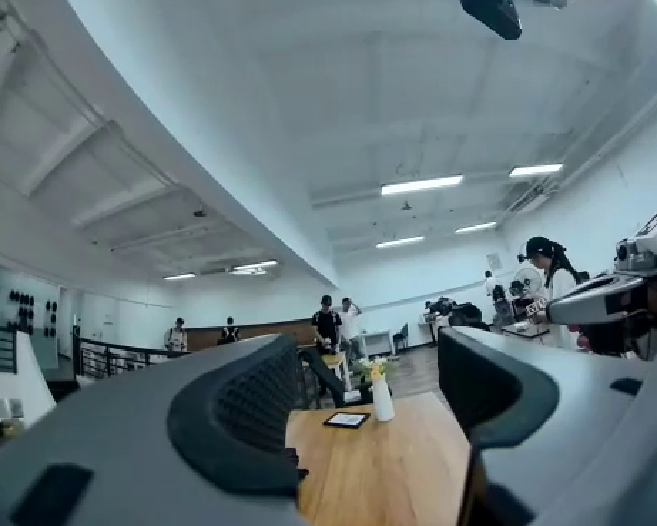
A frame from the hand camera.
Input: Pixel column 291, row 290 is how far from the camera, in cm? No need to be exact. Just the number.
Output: 661
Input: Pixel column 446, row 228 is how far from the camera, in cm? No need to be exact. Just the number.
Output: 561
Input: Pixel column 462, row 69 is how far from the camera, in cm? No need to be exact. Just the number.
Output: 164
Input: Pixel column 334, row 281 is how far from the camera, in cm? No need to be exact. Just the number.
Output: 553
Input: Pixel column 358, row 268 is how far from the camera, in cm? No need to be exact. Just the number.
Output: 645
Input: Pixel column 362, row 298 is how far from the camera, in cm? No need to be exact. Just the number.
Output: 630
